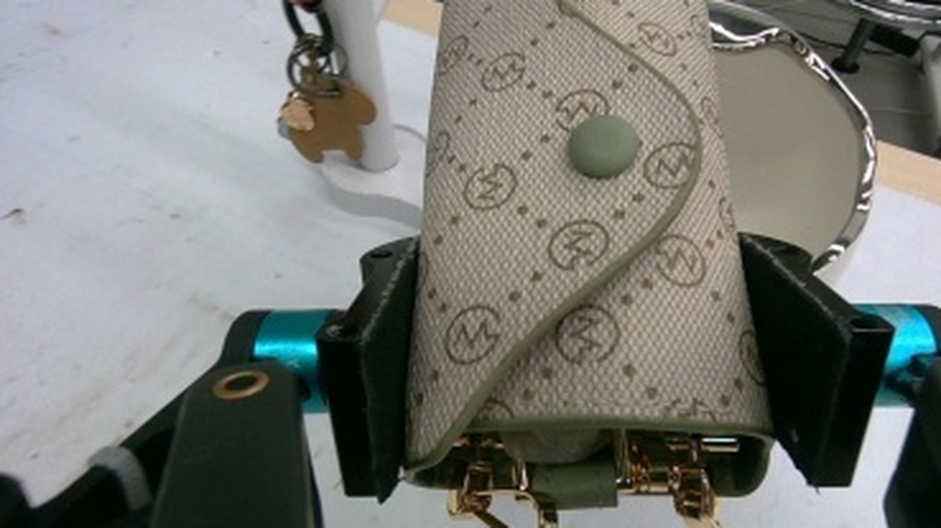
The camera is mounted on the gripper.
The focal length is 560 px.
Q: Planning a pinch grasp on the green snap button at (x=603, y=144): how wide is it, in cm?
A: approx. 1.2 centimetres
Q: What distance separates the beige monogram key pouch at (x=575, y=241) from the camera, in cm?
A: approx. 8.9 centimetres
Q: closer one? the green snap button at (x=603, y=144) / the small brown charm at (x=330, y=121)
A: the green snap button
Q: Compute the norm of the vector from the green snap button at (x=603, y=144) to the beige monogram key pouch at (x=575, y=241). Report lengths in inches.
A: approx. 0.7 inches
